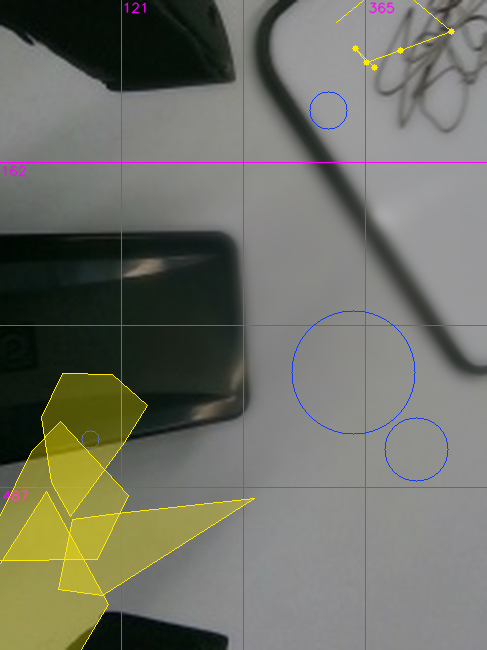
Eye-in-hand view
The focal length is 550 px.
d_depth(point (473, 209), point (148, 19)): 14.6 cm
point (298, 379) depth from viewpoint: 18.1 cm
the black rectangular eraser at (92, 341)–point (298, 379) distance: 7.8 cm
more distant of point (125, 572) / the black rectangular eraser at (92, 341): Point (125, 572)
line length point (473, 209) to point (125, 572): 17.7 cm
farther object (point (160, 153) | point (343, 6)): Point (343, 6)
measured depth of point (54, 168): 14.5 cm
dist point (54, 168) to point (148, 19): 8.6 cm
